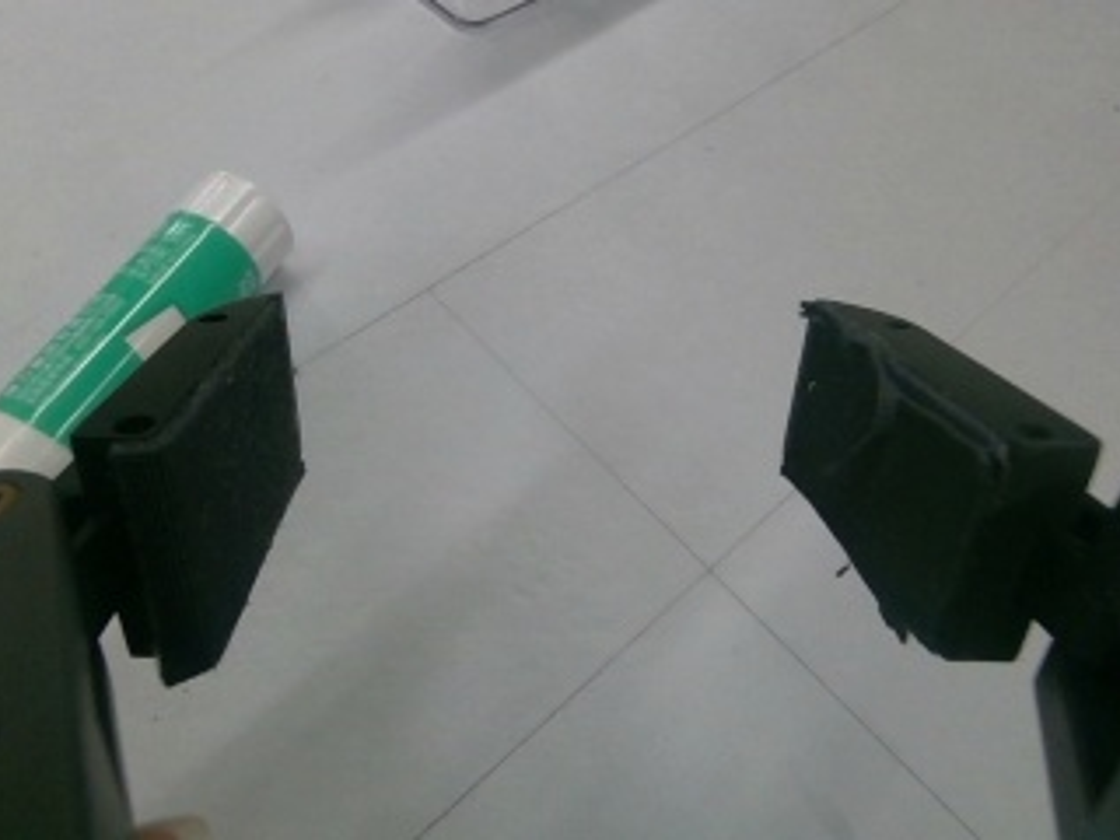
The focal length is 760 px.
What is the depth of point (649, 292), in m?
0.186
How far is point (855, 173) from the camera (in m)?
0.211
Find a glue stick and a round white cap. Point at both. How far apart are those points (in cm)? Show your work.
Glue stick: at (208, 260), depth ≈ 16.0 cm
Round white cap: at (229, 201), depth ≈ 16.7 cm
Gap across the image ≈ 1.5 cm
Depth gap = 16.7 - 16.0 = 0.7 cm
Distance = √(gap across the image² + depth gap²) = √(1.5² + 0.7²) = 1.7 cm
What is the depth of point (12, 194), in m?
0.195
